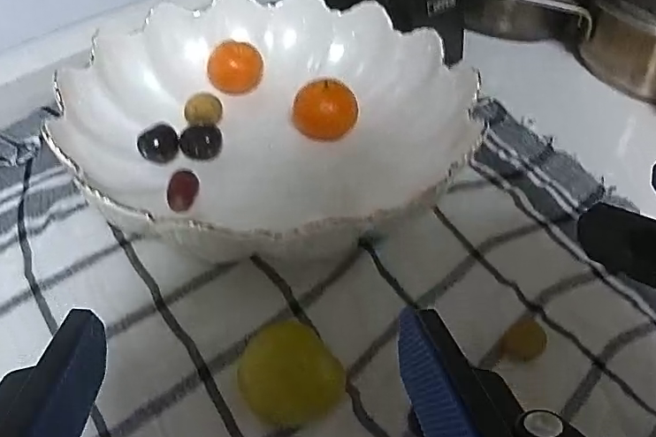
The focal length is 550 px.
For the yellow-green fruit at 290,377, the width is 4 cm.
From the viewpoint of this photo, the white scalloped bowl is 36 cm away.
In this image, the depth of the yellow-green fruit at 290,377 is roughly 22 cm.
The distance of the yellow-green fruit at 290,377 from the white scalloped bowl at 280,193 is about 16 cm.
